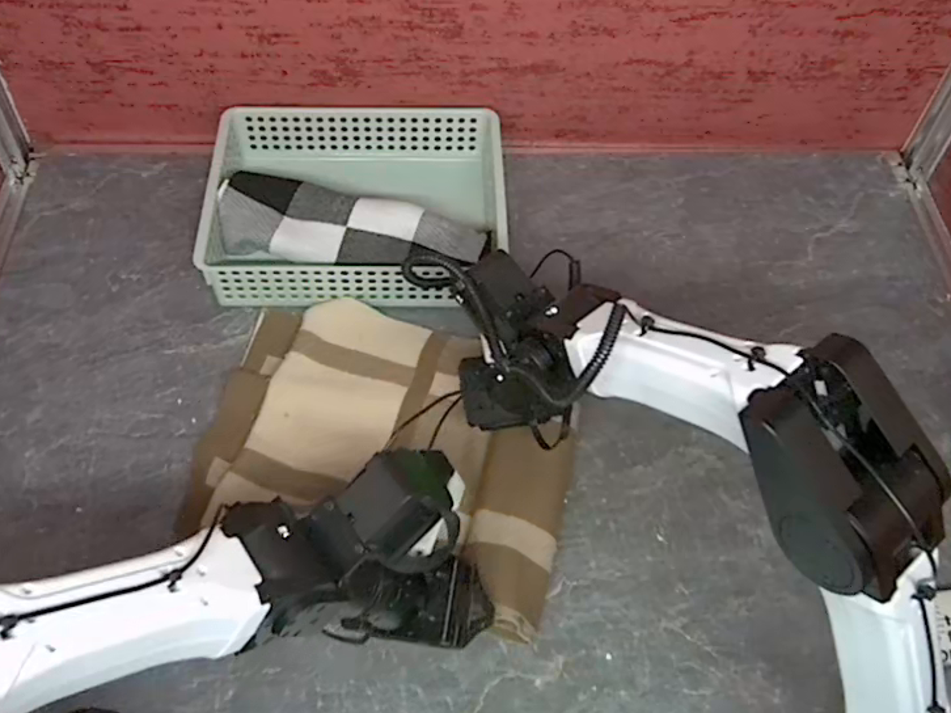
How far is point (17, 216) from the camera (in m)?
1.202
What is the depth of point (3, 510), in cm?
93.3
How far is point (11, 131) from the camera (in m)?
1.225
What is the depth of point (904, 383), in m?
1.031
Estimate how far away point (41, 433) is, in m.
0.975
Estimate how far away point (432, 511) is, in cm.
65.8
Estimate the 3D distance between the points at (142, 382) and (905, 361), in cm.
83.3
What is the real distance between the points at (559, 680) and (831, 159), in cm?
75.6
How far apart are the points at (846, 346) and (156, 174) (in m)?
0.887
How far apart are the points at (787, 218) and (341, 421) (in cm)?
61.1
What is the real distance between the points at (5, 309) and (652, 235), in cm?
76.6
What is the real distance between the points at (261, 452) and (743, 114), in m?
0.739
